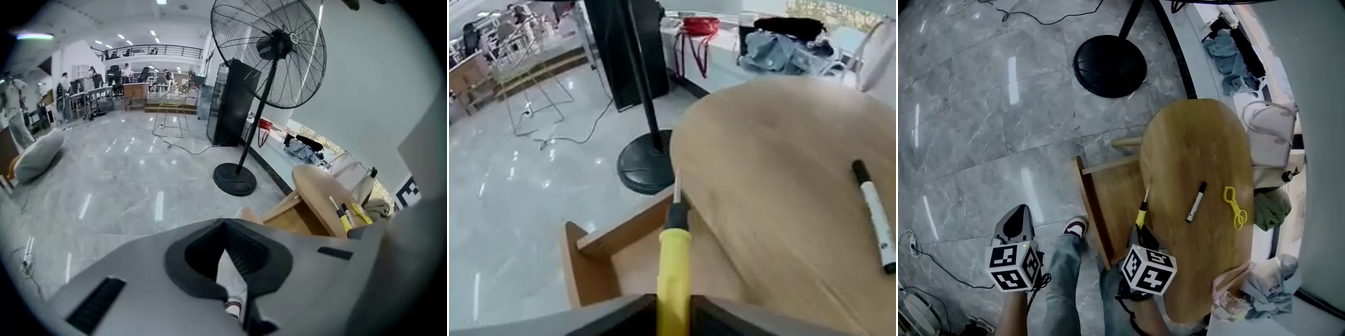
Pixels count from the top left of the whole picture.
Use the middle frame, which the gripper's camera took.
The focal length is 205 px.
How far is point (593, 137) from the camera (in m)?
1.149
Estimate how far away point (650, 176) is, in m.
0.828
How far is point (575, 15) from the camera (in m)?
1.620
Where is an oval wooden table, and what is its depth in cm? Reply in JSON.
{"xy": [789, 191], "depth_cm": 20.9}
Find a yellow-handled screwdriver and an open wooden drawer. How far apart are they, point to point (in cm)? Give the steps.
Yellow-handled screwdriver: at (672, 299), depth ≈ 10.4 cm
Open wooden drawer: at (626, 247), depth ≈ 32.4 cm
Difference in the image plane ≈ 8.3 cm
Depth difference = 32.4 - 10.4 = 22.0 cm
Straight-line distance = sqrt(difference in the image plane^2 + depth difference^2) = sqrt(8.3^2 + 22.0^2) = 23.5 cm
